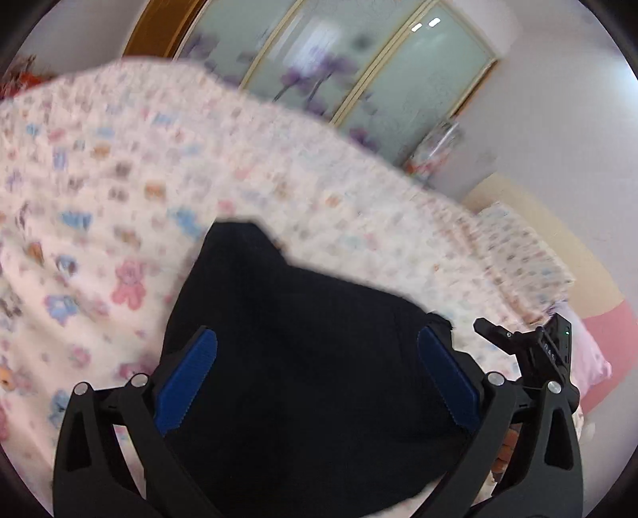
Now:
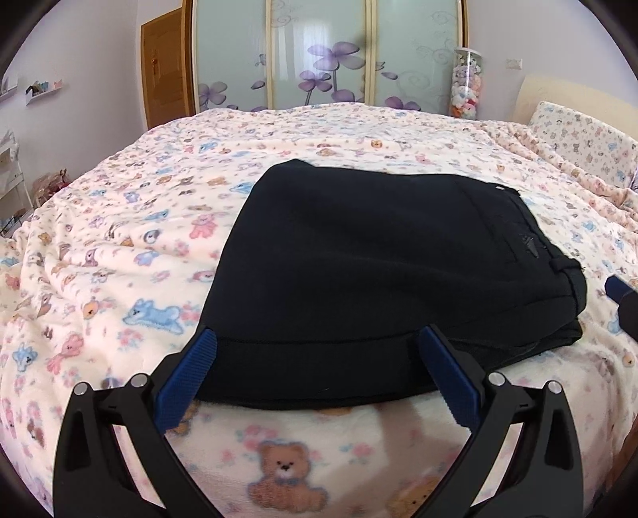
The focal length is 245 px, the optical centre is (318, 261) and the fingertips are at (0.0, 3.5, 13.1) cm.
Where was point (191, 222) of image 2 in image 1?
[115, 270]
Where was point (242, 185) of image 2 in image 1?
[181, 216]
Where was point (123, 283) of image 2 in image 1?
[35, 348]
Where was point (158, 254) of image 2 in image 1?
[74, 309]
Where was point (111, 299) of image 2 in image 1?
[27, 372]
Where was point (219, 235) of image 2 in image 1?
[149, 312]
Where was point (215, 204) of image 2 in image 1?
[147, 236]
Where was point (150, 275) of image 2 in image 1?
[67, 346]
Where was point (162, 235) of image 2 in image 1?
[79, 275]
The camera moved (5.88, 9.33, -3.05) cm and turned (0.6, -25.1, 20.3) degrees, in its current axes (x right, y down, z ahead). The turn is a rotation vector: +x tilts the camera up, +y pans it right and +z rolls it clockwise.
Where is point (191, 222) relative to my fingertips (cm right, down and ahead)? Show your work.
In image 1: (115, 270)
Lens distortion: too large to triangulate
Estimated depth ≈ 22.9 cm
Right of the camera ≈ -13.3 cm
Down from the camera ≈ -4.1 cm
From the fingertips = (right, down, depth) − fingertips = (-13.3, -4.1, 22.9) − (0.0, 3.5, 13.1) = (-13.3, -7.6, 9.8) cm
Between the fingers? no
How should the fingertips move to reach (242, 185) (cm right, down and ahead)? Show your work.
In image 1: (181, 216)
Lens distortion: too large to triangulate
Estimated depth ≈ 32.1 cm
Right of the camera ≈ -10.8 cm
Down from the camera ≈ -10.6 cm
From the fingertips = (right, down, depth) − fingertips = (-10.8, -10.6, 32.1) − (0.0, 3.5, 13.1) = (-10.8, -14.1, 19.0) cm
Between the fingers? no
